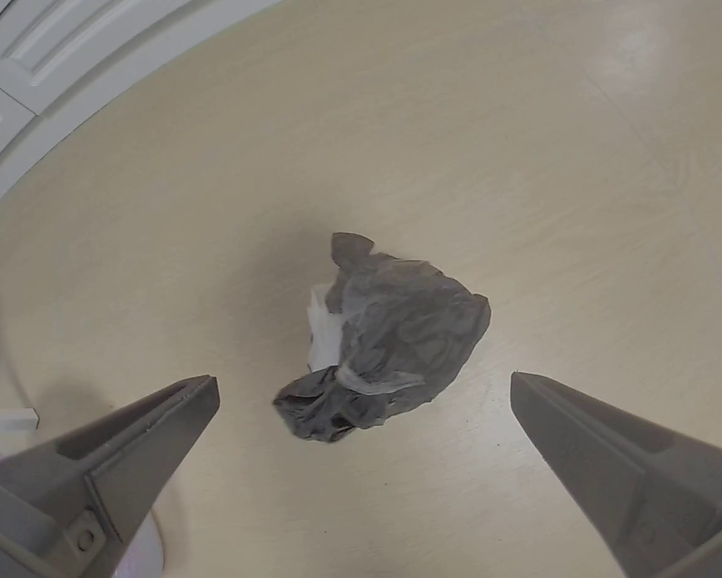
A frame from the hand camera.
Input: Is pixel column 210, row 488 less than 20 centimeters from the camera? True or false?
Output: false
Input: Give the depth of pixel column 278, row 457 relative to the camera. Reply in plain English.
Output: Along the camera's viewing axis, pixel column 278, row 457 is 29.4 centimeters out.
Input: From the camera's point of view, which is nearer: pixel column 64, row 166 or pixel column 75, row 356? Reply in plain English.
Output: For pixel column 64, row 166 versus pixel column 75, row 356, closer to the camera is pixel column 75, row 356.
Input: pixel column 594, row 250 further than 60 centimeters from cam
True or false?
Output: false
